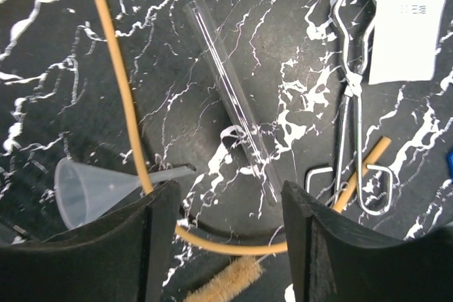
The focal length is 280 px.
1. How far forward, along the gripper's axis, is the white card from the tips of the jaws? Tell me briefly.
That'd be 13.2 cm.
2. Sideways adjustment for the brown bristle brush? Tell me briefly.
0.6 cm right, approximately.
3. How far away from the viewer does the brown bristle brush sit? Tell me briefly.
Somewhere near 26.9 cm.
